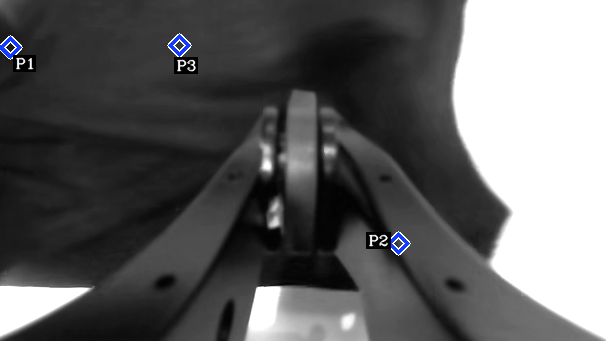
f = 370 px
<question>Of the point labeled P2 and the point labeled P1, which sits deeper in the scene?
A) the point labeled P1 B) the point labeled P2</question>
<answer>A</answer>
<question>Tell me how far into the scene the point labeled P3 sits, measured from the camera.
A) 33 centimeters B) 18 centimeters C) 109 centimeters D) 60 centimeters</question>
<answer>B</answer>
